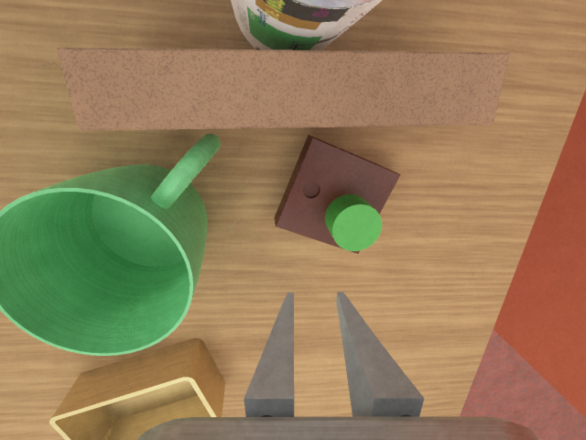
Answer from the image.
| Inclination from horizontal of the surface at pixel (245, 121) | 1 deg |
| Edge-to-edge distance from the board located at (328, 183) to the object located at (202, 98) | 0.4 inches |
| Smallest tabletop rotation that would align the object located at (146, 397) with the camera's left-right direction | 16 deg |
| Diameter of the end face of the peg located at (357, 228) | 1.3 inches |
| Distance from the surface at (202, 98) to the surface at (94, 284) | 5.9 inches |
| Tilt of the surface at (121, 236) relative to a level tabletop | 0 deg |
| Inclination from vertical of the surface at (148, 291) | 5 deg |
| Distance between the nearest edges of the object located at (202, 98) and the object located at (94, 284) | 0.2 inches |
